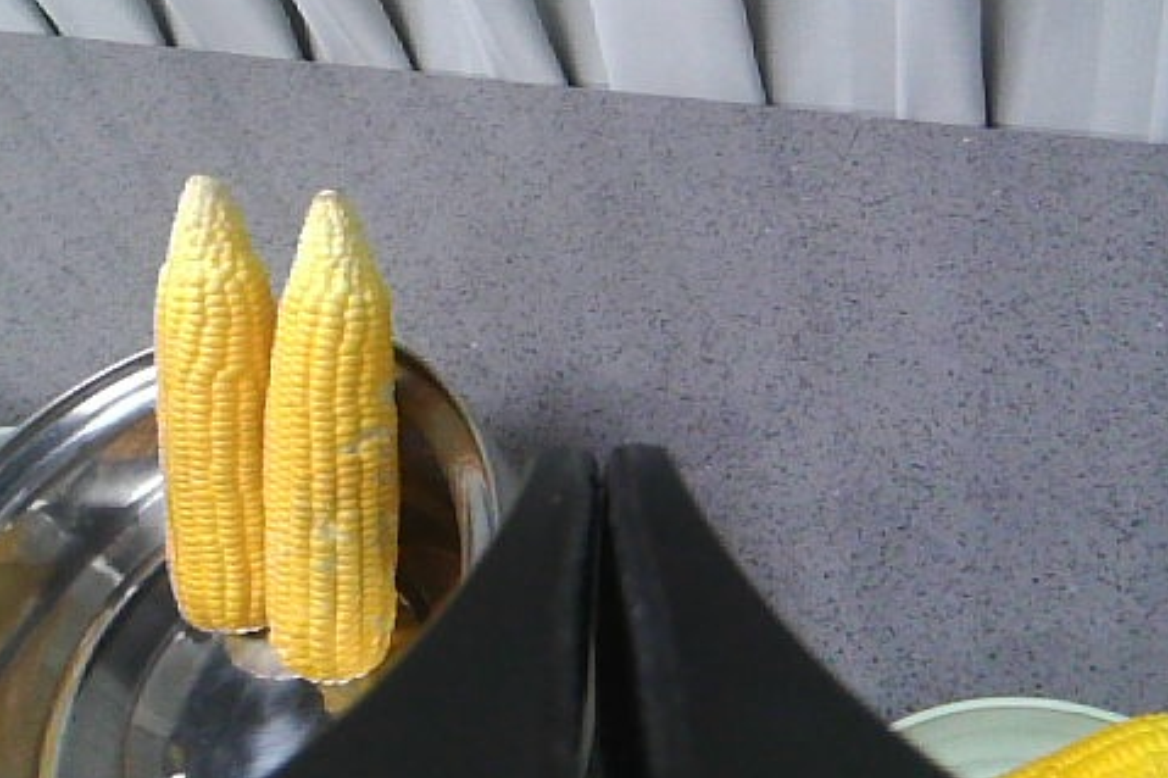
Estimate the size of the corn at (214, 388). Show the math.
Actual span ≈ 17.6 cm
Endpoints: (214, 179), (214, 628)
Span in the image = 628 - 179 = 449 px
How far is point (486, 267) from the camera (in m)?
0.670
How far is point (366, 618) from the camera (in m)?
0.438
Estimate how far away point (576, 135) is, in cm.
72.8
